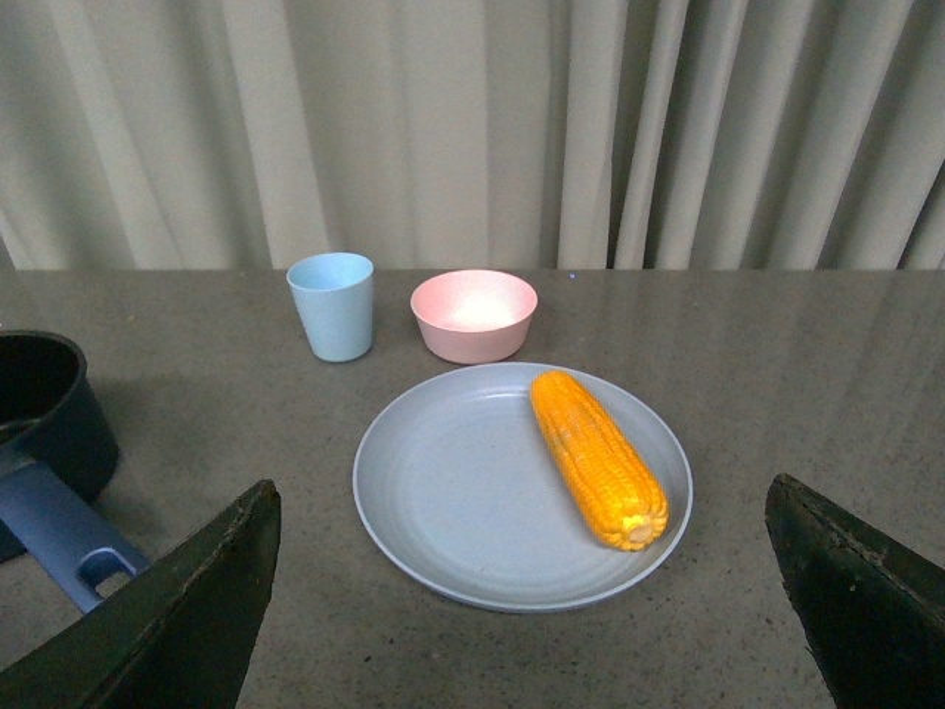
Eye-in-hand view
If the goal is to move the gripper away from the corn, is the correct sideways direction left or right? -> left
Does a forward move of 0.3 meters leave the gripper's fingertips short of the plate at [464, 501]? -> no
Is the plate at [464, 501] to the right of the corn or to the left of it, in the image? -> left
